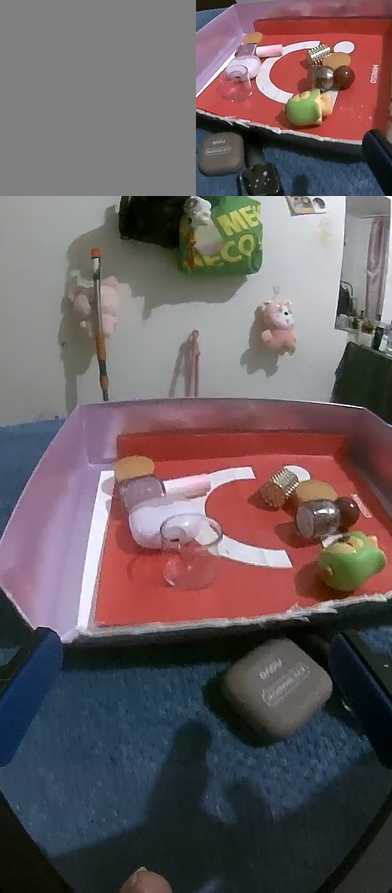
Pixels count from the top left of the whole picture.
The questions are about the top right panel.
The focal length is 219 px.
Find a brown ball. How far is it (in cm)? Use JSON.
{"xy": [344, 77], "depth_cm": 24.4}
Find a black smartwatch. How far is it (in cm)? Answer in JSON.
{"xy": [260, 183], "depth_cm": 16.9}
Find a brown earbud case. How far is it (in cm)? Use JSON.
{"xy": [222, 154], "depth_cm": 20.6}
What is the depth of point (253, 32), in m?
0.434
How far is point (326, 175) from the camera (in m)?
0.177
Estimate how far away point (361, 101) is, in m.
0.231
